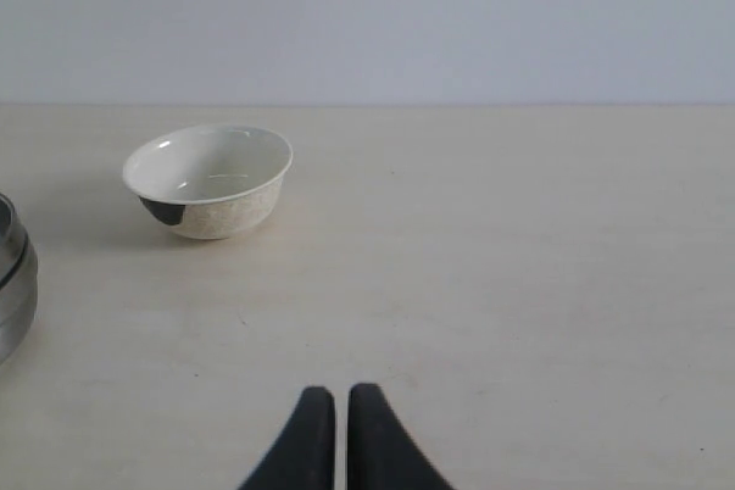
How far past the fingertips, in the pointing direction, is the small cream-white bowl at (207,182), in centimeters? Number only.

39.7

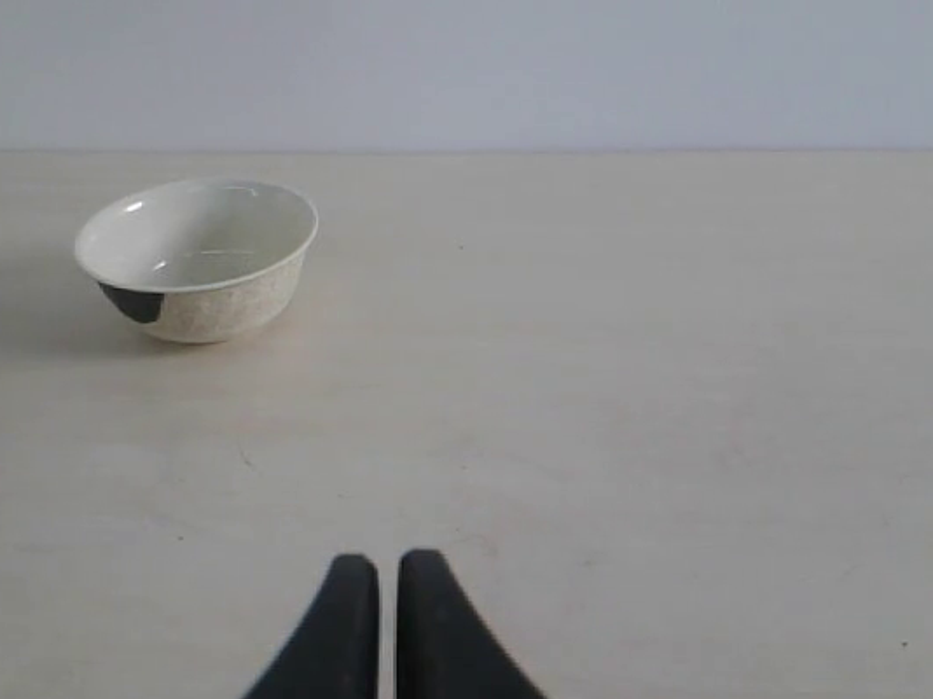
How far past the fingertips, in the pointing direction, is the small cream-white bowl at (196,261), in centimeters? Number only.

39.6

